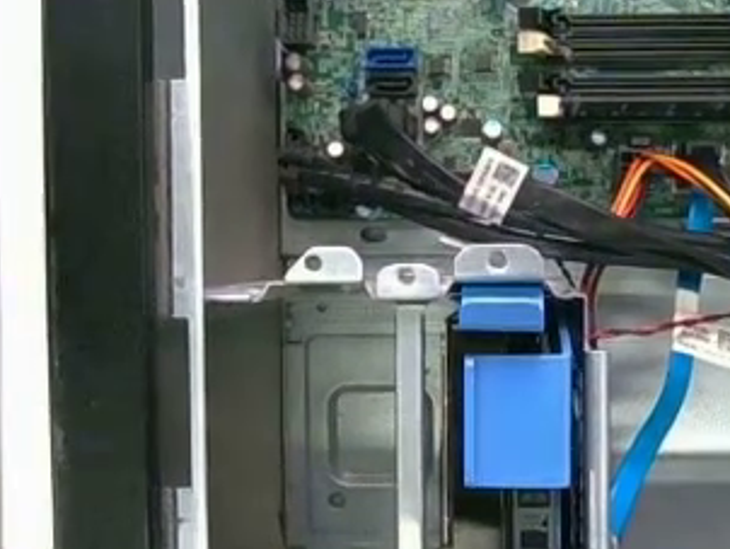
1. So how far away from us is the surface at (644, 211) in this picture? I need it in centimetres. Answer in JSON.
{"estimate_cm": 30.6}
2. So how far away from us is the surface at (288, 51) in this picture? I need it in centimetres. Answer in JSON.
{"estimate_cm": 32.9}
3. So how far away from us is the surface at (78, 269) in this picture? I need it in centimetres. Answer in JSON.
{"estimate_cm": 18.1}
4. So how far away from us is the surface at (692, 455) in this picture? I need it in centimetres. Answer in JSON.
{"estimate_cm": 33.2}
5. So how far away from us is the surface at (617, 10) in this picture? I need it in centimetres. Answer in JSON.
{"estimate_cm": 31.7}
